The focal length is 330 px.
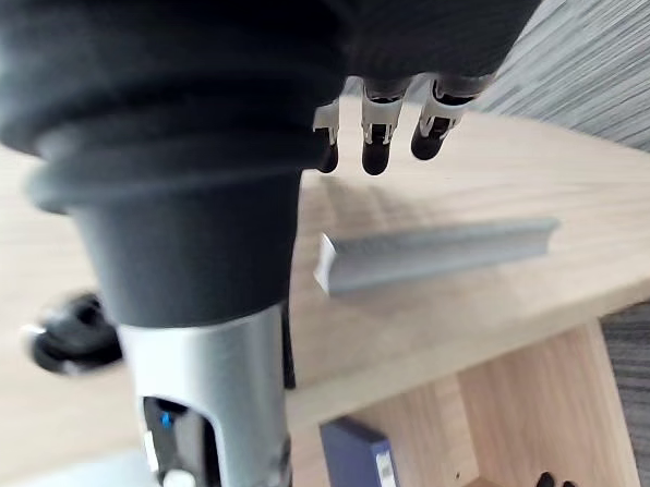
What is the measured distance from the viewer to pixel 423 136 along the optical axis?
0.514 feet

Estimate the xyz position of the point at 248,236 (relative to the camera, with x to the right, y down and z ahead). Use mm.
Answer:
(-12, -1, 50)

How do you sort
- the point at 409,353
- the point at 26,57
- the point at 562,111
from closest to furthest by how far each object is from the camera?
the point at 26,57 → the point at 409,353 → the point at 562,111

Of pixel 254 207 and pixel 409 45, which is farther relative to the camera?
pixel 409 45

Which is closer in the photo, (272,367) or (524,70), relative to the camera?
(272,367)

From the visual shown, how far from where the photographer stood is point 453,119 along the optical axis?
14.2 centimetres

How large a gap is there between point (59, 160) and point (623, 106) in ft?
2.606

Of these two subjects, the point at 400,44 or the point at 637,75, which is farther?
the point at 637,75

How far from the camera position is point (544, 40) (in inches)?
26.25

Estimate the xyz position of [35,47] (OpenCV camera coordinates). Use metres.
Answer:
(-0.037, -0.025, 0.041)

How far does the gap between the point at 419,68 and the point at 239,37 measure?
6.2 centimetres

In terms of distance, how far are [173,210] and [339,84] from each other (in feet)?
0.125

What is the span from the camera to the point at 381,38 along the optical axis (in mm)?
72

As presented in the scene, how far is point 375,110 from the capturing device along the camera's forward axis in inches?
5.62

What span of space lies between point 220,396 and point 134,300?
0.79 inches

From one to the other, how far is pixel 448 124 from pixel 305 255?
0.283 ft

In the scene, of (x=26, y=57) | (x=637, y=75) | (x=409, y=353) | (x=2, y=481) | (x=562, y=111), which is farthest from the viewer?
(x=562, y=111)

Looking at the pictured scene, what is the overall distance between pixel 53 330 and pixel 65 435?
29 mm

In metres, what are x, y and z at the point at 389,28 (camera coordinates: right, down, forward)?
(0.013, -0.045, 0.069)

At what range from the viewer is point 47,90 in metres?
0.042

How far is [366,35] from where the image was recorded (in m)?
0.068

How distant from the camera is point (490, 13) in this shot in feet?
0.230

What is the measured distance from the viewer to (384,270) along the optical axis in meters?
0.128
